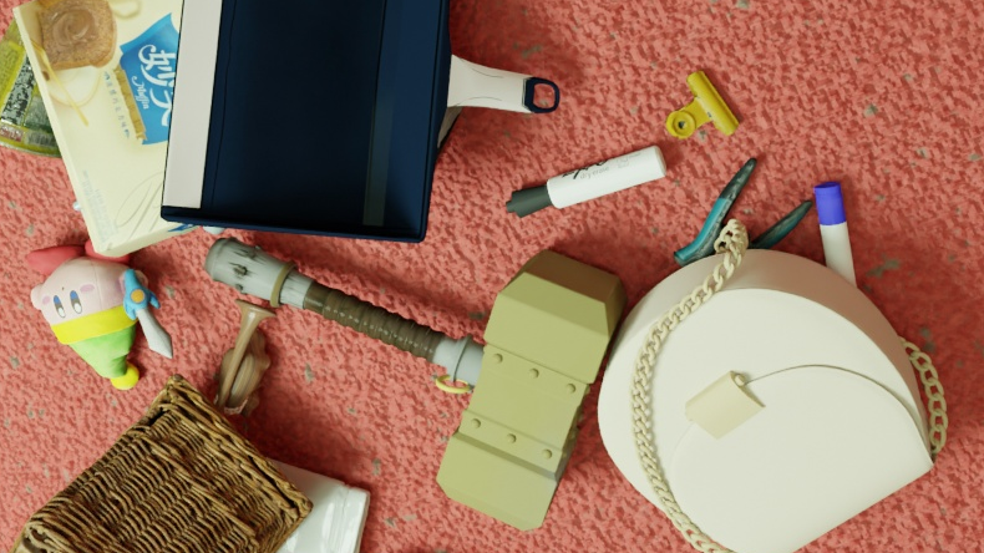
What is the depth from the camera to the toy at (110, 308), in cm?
99.7
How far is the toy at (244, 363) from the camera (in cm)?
97.2
